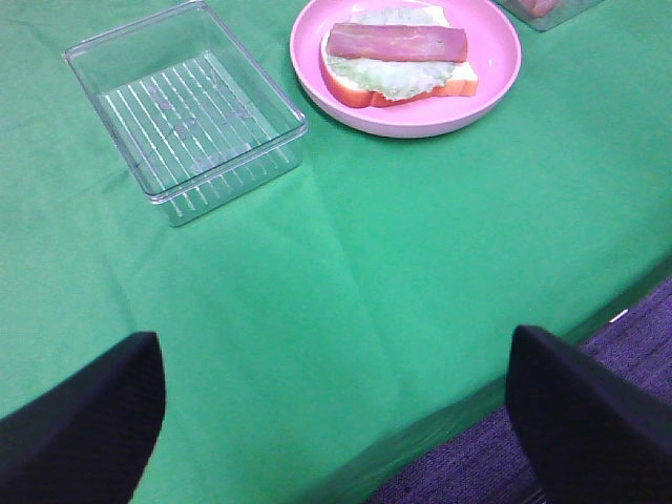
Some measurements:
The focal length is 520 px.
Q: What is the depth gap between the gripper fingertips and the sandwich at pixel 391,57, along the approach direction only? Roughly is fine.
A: 39 centimetres
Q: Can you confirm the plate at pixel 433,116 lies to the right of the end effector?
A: Yes
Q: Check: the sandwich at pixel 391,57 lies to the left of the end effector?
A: No
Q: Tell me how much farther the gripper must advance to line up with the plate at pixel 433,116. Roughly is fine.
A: 37 centimetres
